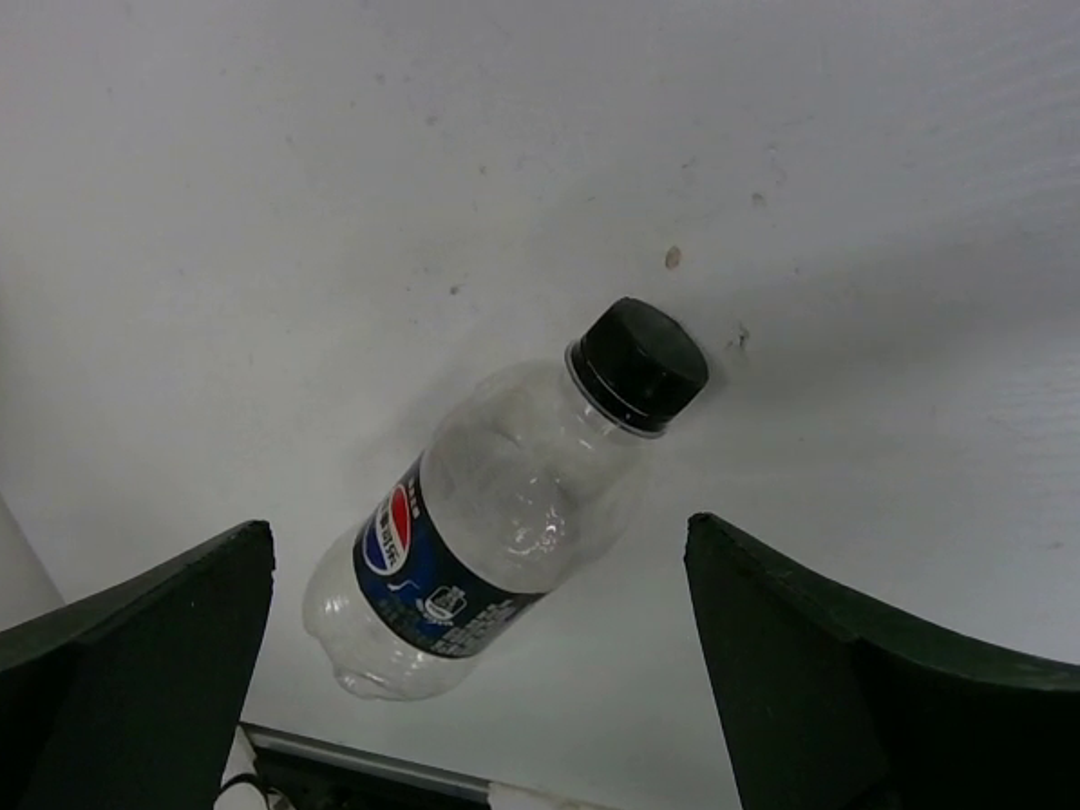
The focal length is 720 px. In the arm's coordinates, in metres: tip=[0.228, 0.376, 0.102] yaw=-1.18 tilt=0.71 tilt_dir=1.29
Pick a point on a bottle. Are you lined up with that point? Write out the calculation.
Bottle: at (527, 483)
Where the gripper would land if lowered vertically: (573, 455)
Error right in the picture ≈ -0.008 m
Error up in the picture ≈ -0.005 m
Picture right, in the arm's axes = (cos(yaw), sin(yaw)) = (cos(-1.18), sin(-1.18)) = (0.381, -0.925)
Picture up, in the arm's axes = (-sin(yaw), cos(yaw)) = (0.925, 0.381)
Move = error right × picture right + error up × picture up = -0.008 × (0.381, -0.925) + (-0.005) × (0.925, 0.381) = (-0.008, 0.005) m
New position = tip + move = (0.228, 0.376) + (-0.008, 0.005) = (0.220, 0.381) m
Length of the move = √((-0.008)² + 0.005²) = 0.009 m
Lined up (within 0.02 m)? 0.009 < 0.02, so yes
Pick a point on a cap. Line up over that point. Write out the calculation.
Cap: at (635, 362)
Where the gripper would land if lowered vertically: (573, 455)
Error right in the picture ≈ 0.015 m
Error up in the picture ≈ 0.028 m
Picture right, in the arm's axes = (cos(yaw), sin(yaw)) = (cos(-1.18), sin(-1.18)) = (0.381, -0.925)
Picture up, in the arm's axes = (-sin(yaw), cos(yaw)) = (0.925, 0.381)
Move = error right × picture right + error up × picture up = 0.015 × (0.381, -0.925) + 0.028 × (0.925, 0.381) = (0.032, -0.003) m
New position = tip + move = (0.228, 0.376) + (0.032, -0.003) = (0.260, 0.373) m
Length of the move = √(0.032² + (-0.003)²) = 0.032 m
Lined up before the move (within 0.02 m)? 0.032 ≥ 0.02, so no
